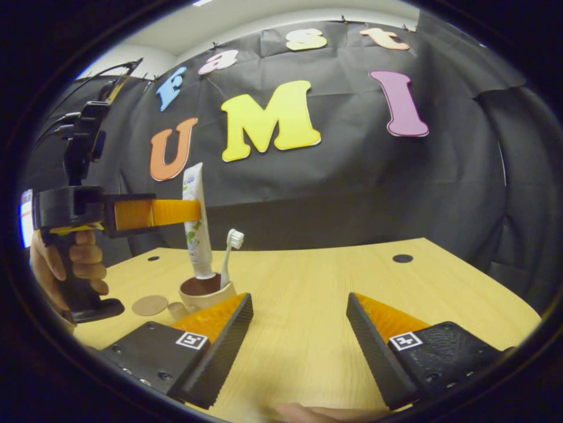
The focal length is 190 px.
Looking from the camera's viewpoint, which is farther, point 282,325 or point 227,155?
point 227,155

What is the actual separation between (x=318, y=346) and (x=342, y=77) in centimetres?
80.9

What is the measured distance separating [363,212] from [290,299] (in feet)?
1.19

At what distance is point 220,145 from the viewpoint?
25.09 inches

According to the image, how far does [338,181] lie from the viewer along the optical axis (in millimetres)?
519

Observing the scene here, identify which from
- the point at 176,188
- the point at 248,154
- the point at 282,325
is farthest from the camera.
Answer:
the point at 176,188

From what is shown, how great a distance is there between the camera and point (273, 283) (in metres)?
0.37

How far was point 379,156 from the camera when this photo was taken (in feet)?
1.54

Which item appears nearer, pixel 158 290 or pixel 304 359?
pixel 304 359

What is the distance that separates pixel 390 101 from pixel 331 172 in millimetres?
343

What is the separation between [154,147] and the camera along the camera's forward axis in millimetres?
736

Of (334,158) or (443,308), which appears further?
(334,158)

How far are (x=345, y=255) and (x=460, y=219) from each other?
437 millimetres

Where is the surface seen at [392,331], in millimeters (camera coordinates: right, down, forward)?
(58, 75, 69)

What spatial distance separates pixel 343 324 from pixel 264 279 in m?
0.23

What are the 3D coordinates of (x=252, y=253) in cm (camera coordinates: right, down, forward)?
(-9.7, 15.5, 59.8)

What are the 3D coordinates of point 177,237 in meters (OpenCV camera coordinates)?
(-0.444, 0.121, 0.708)

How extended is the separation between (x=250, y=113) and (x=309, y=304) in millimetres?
674

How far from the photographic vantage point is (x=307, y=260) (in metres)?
0.47

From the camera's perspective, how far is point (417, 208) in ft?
1.54

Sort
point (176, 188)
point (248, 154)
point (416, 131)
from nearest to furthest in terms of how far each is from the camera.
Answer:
point (416, 131)
point (248, 154)
point (176, 188)

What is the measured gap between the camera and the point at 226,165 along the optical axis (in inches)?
24.81

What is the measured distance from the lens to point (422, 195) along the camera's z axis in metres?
0.46
